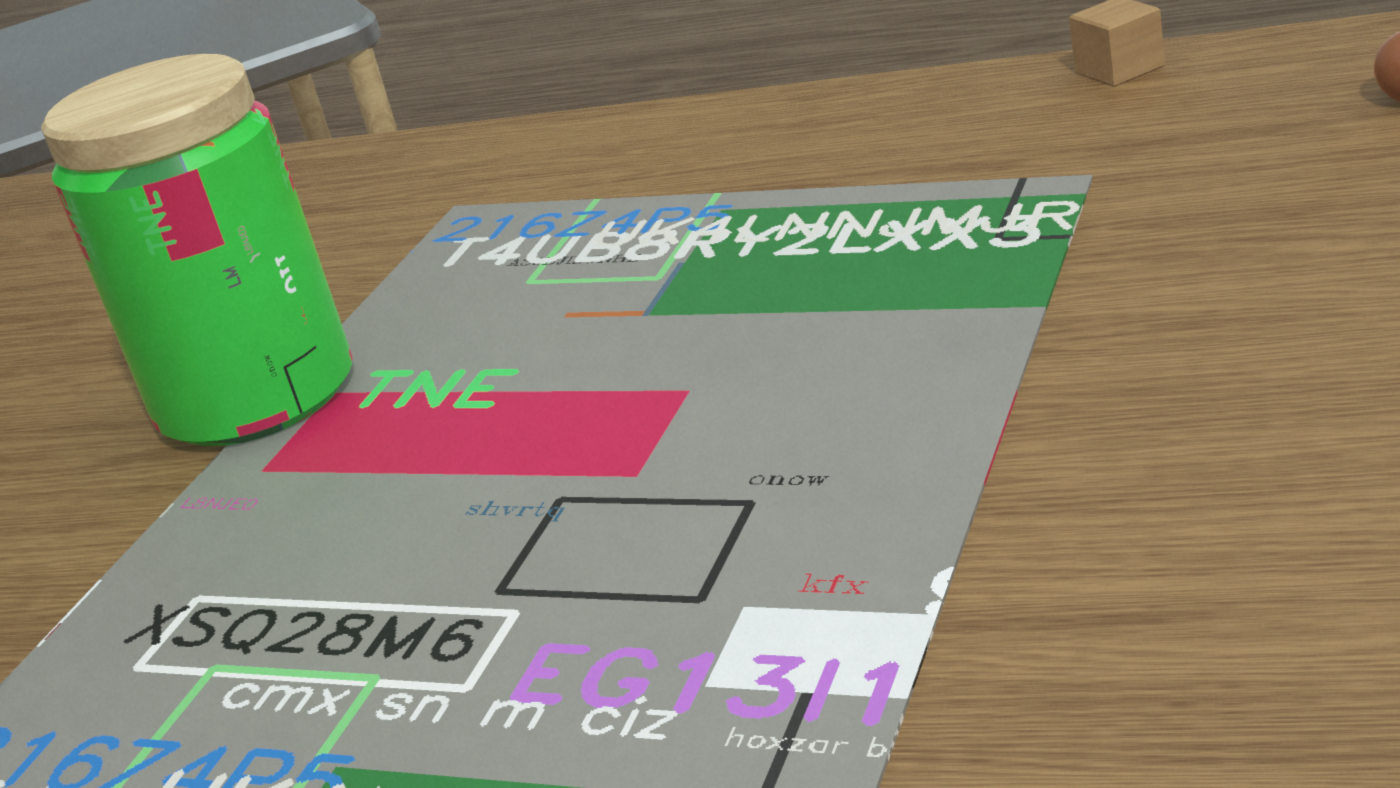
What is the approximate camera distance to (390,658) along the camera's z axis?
552mm

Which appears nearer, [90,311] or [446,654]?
[446,654]

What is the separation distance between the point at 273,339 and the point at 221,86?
0.303 feet

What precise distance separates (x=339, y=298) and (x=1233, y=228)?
36.7 cm

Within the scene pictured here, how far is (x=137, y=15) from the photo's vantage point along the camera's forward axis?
6.228 ft

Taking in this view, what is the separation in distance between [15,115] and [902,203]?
1.179 meters

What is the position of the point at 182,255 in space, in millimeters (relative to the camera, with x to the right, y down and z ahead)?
(-180, -48, 646)

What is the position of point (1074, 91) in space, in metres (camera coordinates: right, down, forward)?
(0.165, -0.134, 0.818)

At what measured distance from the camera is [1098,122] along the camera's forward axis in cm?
78.4

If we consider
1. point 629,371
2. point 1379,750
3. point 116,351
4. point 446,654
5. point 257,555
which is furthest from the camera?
point 116,351

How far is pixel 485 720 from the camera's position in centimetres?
51.7

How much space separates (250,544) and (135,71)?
0.612ft

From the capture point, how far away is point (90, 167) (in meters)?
0.635

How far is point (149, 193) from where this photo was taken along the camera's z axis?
2.078ft

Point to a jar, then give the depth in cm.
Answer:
(198, 248), 64.6 cm

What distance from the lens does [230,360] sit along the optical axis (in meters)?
0.667

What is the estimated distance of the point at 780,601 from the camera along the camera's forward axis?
53.6 cm

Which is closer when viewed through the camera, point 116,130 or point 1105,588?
point 1105,588
